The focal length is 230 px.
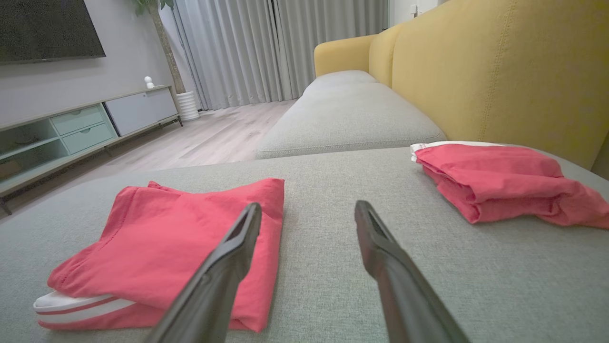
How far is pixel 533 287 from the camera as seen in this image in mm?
174

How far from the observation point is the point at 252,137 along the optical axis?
2.046m

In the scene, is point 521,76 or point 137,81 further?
point 137,81

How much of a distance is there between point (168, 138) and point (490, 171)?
9.225 ft

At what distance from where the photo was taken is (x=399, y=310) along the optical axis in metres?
0.064

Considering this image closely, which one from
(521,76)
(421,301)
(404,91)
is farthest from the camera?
(404,91)

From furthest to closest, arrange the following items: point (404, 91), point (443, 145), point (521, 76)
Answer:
point (404, 91) → point (521, 76) → point (443, 145)

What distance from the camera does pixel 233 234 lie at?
8.9 centimetres

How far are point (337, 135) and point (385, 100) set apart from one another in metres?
0.365

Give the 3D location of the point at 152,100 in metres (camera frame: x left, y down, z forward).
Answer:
(1.634, -0.972, 2.482)

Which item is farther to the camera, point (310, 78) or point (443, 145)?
point (310, 78)

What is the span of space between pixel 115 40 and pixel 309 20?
90.89 inches

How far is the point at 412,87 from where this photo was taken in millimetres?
985

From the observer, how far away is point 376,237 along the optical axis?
0.087 metres

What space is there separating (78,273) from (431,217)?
35.0cm

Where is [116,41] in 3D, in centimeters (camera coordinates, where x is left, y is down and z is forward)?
(203.4, -161.6, 243.1)

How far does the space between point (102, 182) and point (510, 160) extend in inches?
28.92

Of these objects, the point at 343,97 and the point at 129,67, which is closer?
the point at 343,97

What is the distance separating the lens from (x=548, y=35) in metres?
0.406

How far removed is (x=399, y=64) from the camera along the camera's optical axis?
4.015 ft

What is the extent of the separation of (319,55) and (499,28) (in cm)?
239.6

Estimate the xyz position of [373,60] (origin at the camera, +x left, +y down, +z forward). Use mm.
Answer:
(-612, -1167, 2079)

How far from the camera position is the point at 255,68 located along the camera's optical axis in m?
3.492
